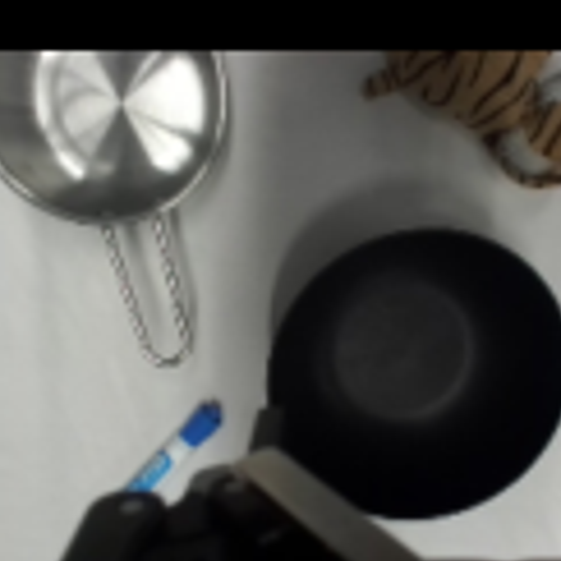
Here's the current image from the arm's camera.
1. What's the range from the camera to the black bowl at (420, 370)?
14.4 inches
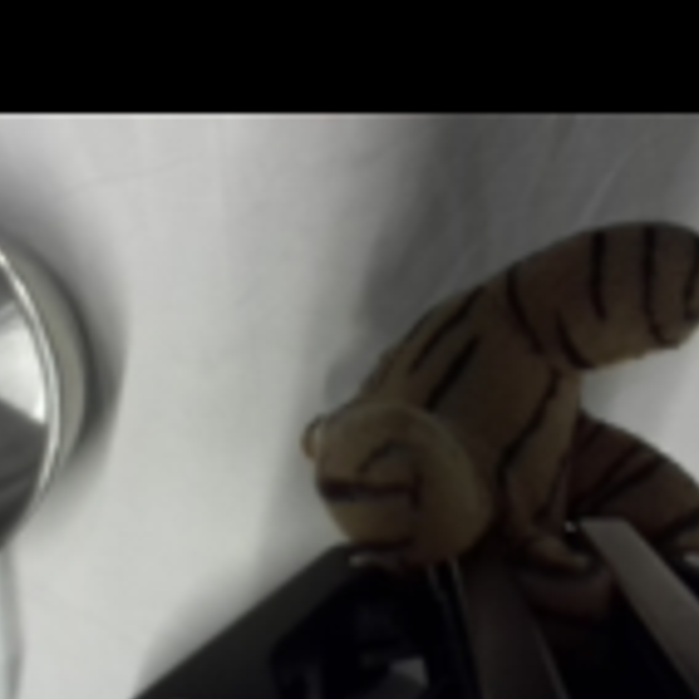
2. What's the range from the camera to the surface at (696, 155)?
8.5 inches
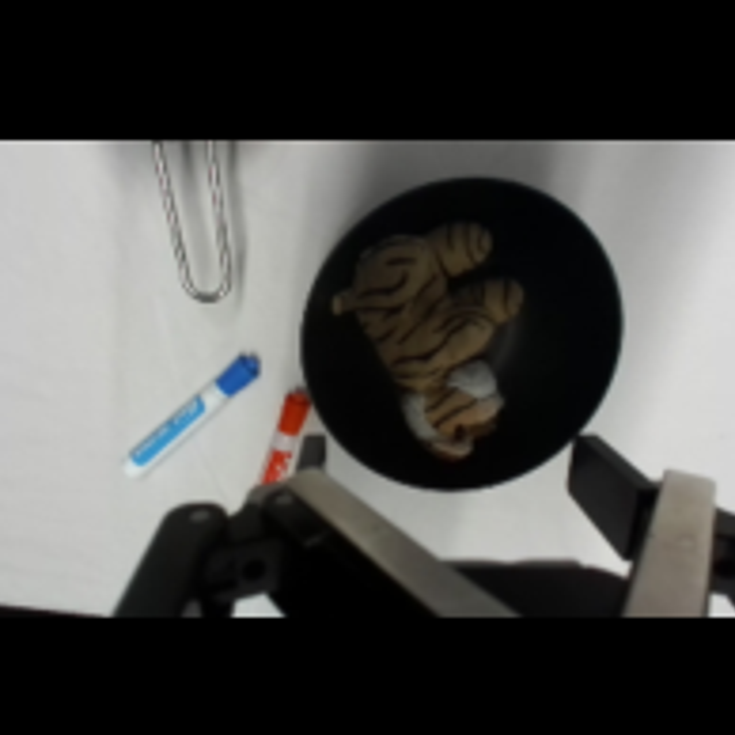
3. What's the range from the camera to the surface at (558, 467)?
13.5 inches
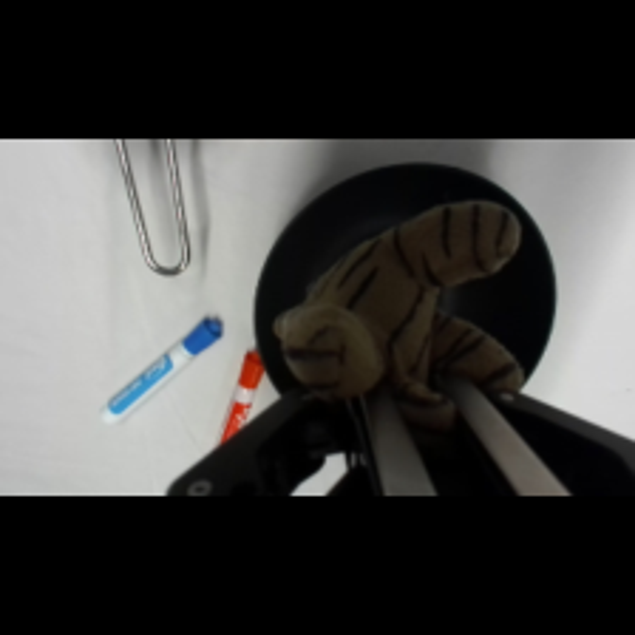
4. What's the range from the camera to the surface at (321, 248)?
9.2 inches
